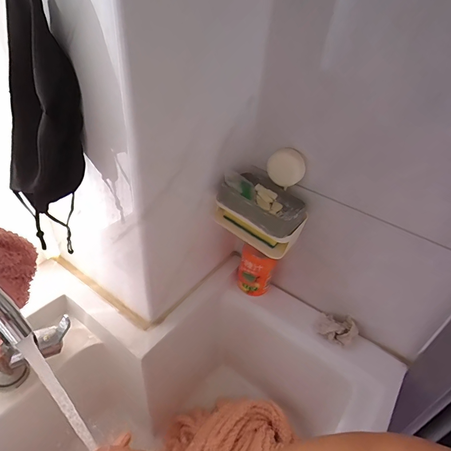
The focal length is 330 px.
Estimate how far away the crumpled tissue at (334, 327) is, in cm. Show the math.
Opposite edges: (315, 329), (358, 329)
Actual span ≈ 7.3 cm
Span in pixels = 358 − 315 = 43 px
Distance = focal length × actual span ÷ span in pixels = 330 × 7.3 ÷ 43 = 56.0 cm
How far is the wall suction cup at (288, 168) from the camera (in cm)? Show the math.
Opposite edges: (286, 147), (286, 189)
Actual span ≈ 6.3 cm
Span in pixels = 189 − 147 = 42 px
Distance = focal length × actual span ÷ span in pixels = 330 × 6.3 ÷ 42 = 49.5 cm
